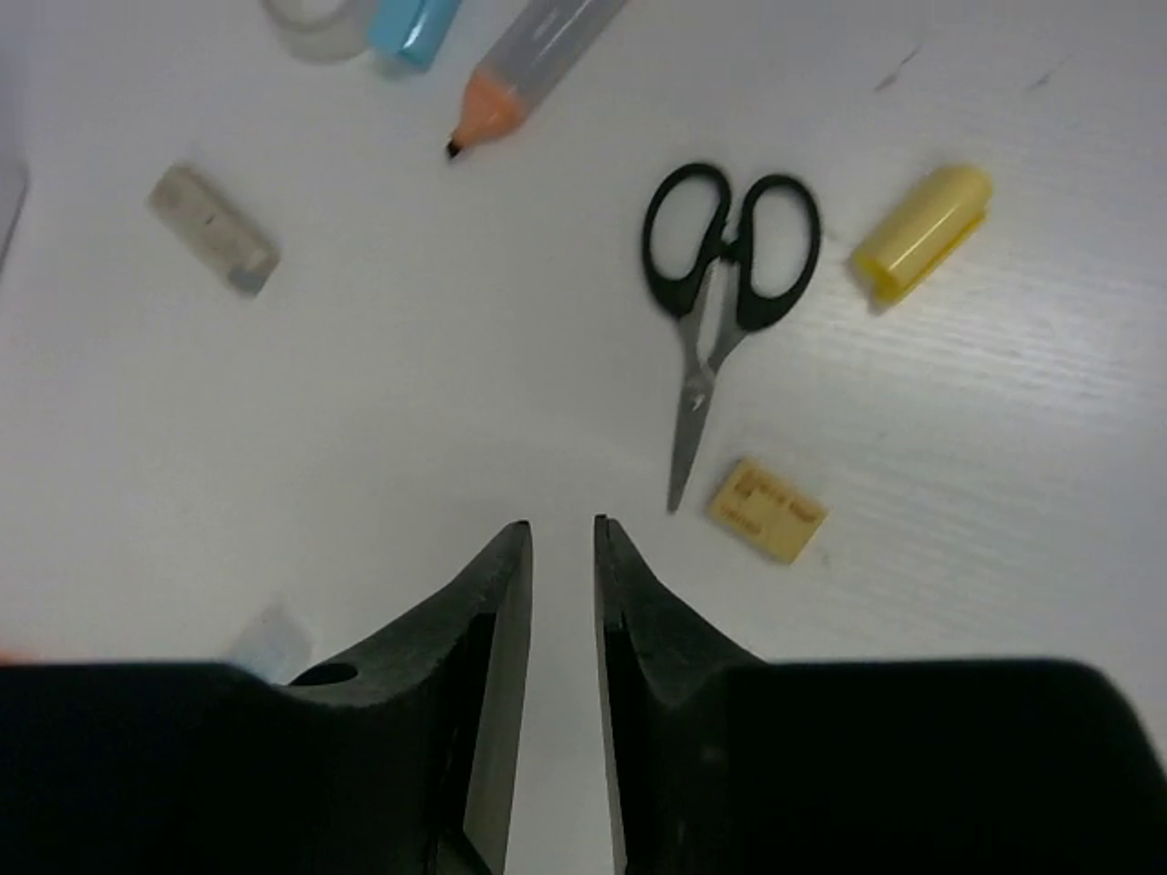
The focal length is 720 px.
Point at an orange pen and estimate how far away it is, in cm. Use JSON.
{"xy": [553, 31], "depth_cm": 24.3}
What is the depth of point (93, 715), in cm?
3.3
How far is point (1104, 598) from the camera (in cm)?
22.2
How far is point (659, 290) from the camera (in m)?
0.244
